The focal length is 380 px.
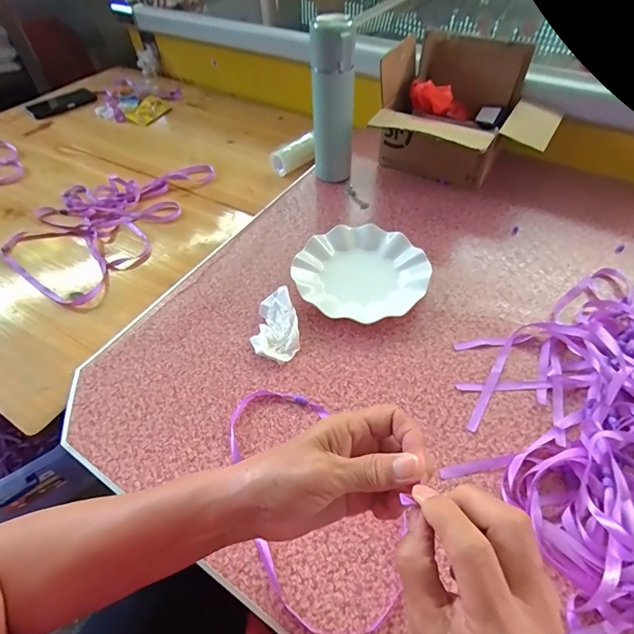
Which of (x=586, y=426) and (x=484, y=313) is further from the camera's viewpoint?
(x=484, y=313)

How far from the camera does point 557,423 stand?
41.0cm

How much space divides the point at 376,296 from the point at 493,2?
63.69 inches

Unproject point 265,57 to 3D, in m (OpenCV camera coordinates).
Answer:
(-0.131, -0.664, 0.982)

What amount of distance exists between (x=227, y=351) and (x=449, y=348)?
0.914 feet

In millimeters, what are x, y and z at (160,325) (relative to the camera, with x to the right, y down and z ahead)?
(-210, 12, 515)

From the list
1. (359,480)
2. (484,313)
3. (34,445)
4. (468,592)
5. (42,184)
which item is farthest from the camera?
(34,445)

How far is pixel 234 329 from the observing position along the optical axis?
507 mm

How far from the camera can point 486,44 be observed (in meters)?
0.634

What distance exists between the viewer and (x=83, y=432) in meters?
0.423

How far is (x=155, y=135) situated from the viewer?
90.4 cm

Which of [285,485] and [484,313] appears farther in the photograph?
[484,313]

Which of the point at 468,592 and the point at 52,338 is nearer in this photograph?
the point at 468,592

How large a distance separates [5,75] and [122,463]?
2.172m

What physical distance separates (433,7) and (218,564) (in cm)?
200.8

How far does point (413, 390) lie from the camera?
1.458 ft

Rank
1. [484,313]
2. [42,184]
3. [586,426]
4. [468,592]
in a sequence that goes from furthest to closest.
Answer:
[42,184], [484,313], [586,426], [468,592]

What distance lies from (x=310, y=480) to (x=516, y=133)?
61.9cm

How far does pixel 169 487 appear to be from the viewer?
0.921 feet

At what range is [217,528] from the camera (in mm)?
262

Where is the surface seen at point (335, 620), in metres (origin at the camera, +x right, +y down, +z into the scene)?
(0.015, 0.249, 0.315)

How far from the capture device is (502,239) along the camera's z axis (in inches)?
23.53

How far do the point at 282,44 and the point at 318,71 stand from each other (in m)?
0.530
